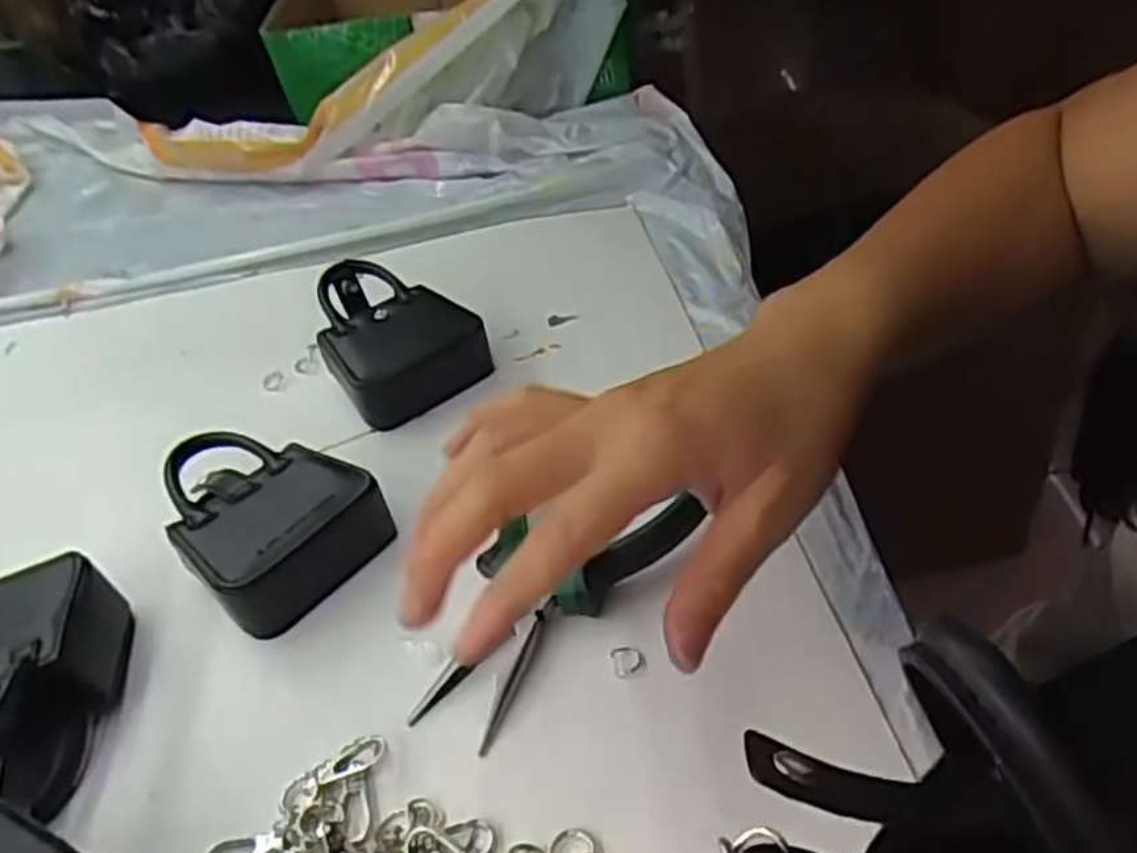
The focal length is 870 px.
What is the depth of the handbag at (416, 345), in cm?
47.5
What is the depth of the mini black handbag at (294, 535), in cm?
38.7
